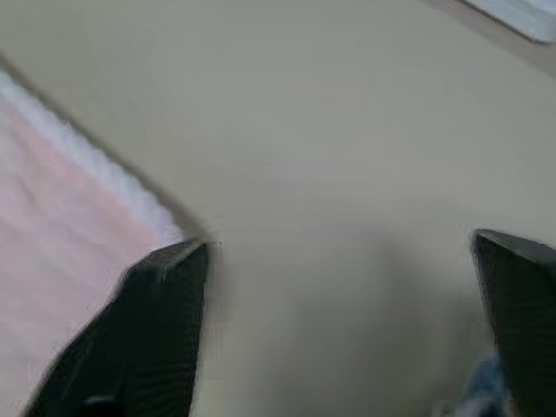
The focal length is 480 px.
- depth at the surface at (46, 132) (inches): 8.5
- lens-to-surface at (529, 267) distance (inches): 3.0
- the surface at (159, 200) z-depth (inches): 7.9
